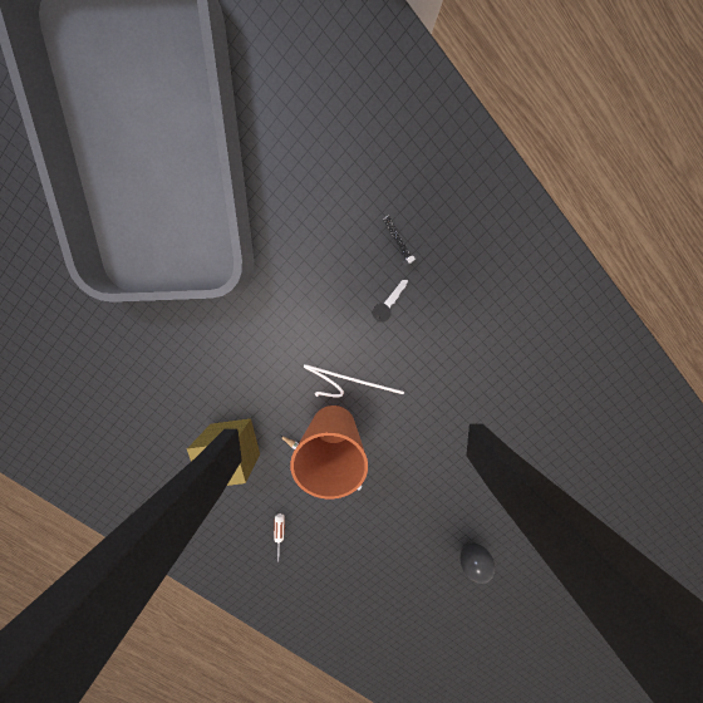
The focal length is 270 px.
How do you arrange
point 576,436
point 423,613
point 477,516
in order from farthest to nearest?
point 423,613 > point 477,516 > point 576,436

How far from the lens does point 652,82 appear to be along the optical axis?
82.5 cm

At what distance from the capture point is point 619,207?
915 mm

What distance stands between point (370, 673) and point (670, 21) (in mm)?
1762

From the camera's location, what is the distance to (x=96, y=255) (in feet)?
0.90

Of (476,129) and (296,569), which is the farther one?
(296,569)

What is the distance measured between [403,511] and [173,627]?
1.87 meters

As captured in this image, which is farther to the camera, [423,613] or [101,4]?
[423,613]

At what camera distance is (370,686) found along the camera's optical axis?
46.8 centimetres

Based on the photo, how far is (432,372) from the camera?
32.0 cm

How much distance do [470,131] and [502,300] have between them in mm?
166

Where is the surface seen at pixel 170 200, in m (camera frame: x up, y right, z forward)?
(0.147, -0.177, 0.267)

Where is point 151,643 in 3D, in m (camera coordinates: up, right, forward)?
(-1.538, -1.055, 1.445)

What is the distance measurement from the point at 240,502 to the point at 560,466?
42.3cm

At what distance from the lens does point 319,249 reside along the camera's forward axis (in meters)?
0.28

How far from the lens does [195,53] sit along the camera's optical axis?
0.24 metres

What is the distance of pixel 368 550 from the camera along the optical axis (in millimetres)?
389
